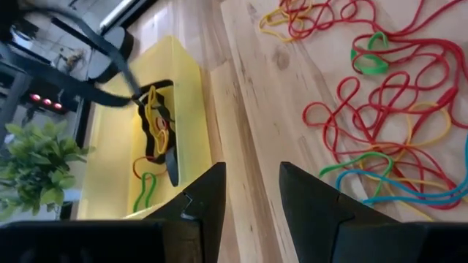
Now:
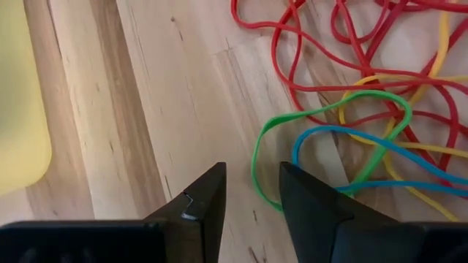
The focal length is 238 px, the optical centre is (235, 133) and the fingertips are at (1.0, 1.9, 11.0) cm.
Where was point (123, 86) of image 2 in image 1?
[250, 158]
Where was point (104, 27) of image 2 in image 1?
[242, 130]
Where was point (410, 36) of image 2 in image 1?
[396, 125]
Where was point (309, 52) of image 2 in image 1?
[343, 135]
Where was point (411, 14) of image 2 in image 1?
[395, 114]
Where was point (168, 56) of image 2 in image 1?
[272, 142]
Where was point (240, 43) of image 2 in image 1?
[308, 133]
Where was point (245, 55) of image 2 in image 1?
[310, 139]
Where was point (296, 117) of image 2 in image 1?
[338, 167]
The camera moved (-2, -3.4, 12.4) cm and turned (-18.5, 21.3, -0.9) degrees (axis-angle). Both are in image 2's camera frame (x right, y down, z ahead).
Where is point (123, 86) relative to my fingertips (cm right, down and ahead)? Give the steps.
In image 1: (250, 158)
Lens distortion: small
Without the rotation = (250, 158) rotated by (18.5, -21.3, 0.9) degrees = (158, 78)
Disparity in x = 158 - 123 = 35 px
Pixels from centre = 158 - 235 = -77 px
Depth = (focal length × move right - pixels from centre × move ahead) / disparity = (238 × (-2) - (-77) × 12.4) / 35 = (-476 - (-954.8)) / 35 = 478.8 / 35 = 13.7 cm
Right of the camera = (x - centre x) × depth / focal length = (123 - 235) × 13.7 / 238 = -6.4 cm
Down from the camera = (y - centre y) × depth / focal length = (86 - 133) × 13.7 / 238 = -2.7 cm
Offset = (right, down, depth) - fingertips = (-6.4, -2.7, 13.7) - (1.0, 1.9, 11.0) = (-7.4, -4.6, 2.7) cm
Between the fingers? no
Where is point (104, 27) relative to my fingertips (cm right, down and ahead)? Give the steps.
In image 1: (242, 130)
Lens distortion: small
Without the rotation = (242, 130) rotated by (18.5, -21.3, 0.9) degrees = (148, 46)
Disparity in x = 148 - 104 = 44 px
Pixels from centre = 148 - 235 = -87 px
Depth = (focal length × move right - pixels from centre × move ahead) / disparity = (238 × (-2) - (-87) × 12.4) / 44 = (-476 - (-1078.8)) / 44 = 602.8 / 44 = 13.7 cm
Right of the camera = (x - centre x) × depth / focal length = (104 - 235) × 13.7 / 238 = -7.5 cm
Down from the camera = (y - centre y) × depth / focal length = (27 - 133) × 13.7 / 238 = -6.1 cm
Offset = (right, down, depth) - fingertips = (-7.5, -6.1, 13.7) - (1.0, 1.9, 11.0) = (-8.5, -8.0, 2.7) cm
Between the fingers? no
